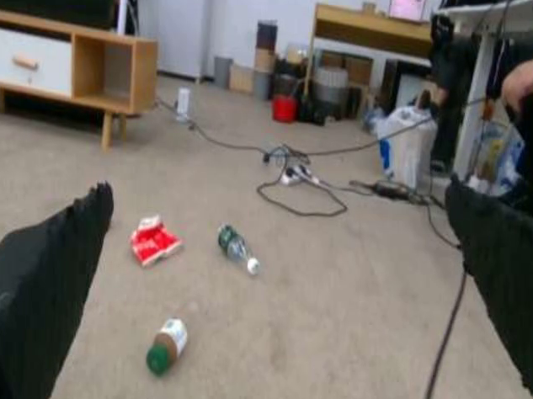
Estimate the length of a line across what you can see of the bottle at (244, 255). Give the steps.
Real size ≈ 15.3 cm
Edge pixels: (219, 230), (258, 270)
Size in pixels = √((258 − 219)² + (270 − 230)²) = 56 px
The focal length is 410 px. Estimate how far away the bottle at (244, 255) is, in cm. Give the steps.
Depth = focal length × real size ÷ size in pixels = 410 × 15.3 ÷ 56 = 112.0 cm
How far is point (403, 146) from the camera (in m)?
2.217
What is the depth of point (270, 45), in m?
4.220
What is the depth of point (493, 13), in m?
1.895
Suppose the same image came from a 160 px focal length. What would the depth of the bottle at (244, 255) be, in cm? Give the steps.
Depth = focal length × real size ÷ size in pixels = 160 × 15.3 ÷ 56 = 43.7 cm
